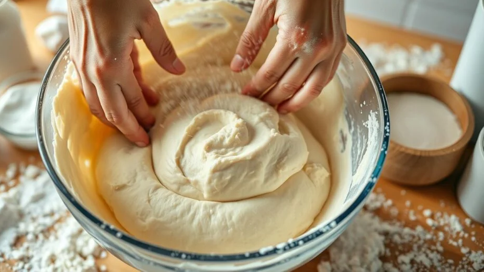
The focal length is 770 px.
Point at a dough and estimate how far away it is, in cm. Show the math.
Position in the image: (207, 148)
Edge pixels: (157, 9), (262, 245)
Span in the image = √((262 − 157)² + (245 − 9)²) = 258 px
Physical span ≈ 25.3 cm
Distance = focal length × physical span / span in the image = 770 × 25.3 / 258 = 75.5 cm
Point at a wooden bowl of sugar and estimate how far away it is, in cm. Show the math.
Position in the image: (425, 128)
Edge pixels: (424, 184), (425, 75)
Span in the image = √((425 − 424)² + (184 − 75)²) = 109 px
Physical span ≈ 12.1 cm
Distance = focal length × physical span / span in the image = 770 × 12.1 / 109 = 85.5 cm
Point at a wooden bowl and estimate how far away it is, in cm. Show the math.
Position in the image: (426, 159)
Edge pixels: (420, 184), (434, 78)
Span in the image = √((434 − 420)² + (184 − 78)²) = 107 px
Physical span ≈ 11.6 cm
Distance = focal length × physical span / span in the image = 770 × 11.6 / 107 = 83.5 cm
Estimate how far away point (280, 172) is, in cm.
74.1
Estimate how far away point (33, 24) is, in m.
1.033
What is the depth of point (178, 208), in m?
0.728
